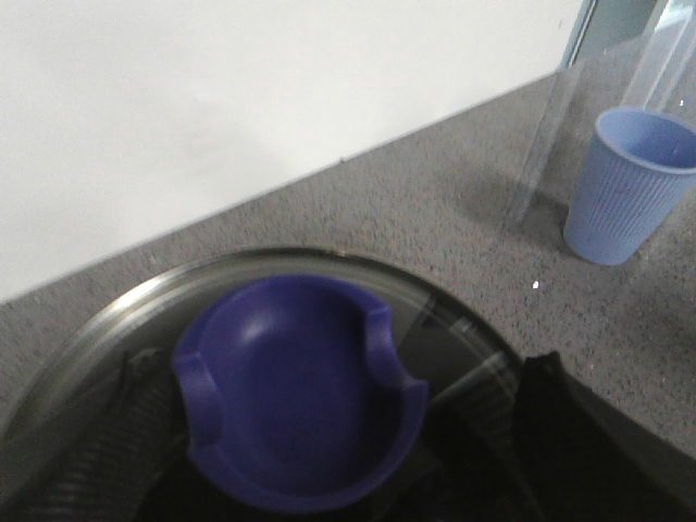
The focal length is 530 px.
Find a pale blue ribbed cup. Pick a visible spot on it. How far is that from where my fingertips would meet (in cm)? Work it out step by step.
Where the fingertips would meet: at (346, 392), depth ≈ 11.6 cm
Pale blue ribbed cup: at (638, 173), depth ≈ 37.0 cm
Ahead = object depth - fingertip depth = 37.0 - 11.6 = 25.4 cm
Right of the fingertips ≈ 19.9 cm
Down from the fingertips ≈ -7.8 cm
Total distance = sqrt(ahead^2 + right^2 + down^2) = sqrt(25.4^2 + 19.9^2 + (-7.8)^2) = 33.2 cm
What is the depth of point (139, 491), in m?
0.099
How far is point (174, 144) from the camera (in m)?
0.377
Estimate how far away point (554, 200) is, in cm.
49.8
